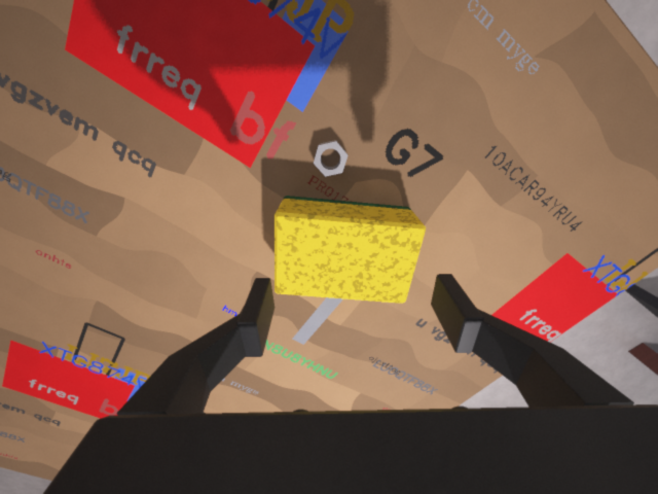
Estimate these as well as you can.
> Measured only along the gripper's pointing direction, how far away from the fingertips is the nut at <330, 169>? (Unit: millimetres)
79 mm
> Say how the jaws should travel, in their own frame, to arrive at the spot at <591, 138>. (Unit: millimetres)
158 mm to the right, 55 mm up, 86 mm forward
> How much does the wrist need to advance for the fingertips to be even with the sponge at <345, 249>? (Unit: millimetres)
49 mm
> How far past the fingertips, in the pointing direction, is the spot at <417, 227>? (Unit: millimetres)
49 mm
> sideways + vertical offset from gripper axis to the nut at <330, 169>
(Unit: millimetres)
9 mm to the left, 37 mm up
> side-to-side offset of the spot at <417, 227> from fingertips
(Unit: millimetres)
43 mm to the right
